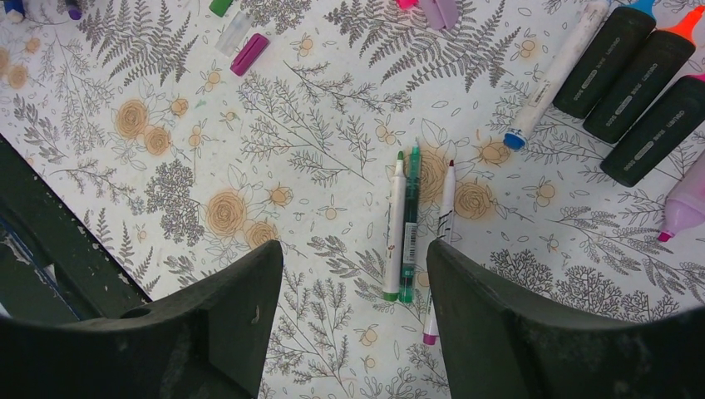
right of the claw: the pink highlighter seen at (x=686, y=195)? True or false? True.
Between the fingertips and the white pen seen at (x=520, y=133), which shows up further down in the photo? The fingertips.
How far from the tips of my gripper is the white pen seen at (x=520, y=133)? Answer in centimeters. ~16.3 centimetres.
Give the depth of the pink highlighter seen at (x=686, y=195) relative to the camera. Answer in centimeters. ~22.1 centimetres.
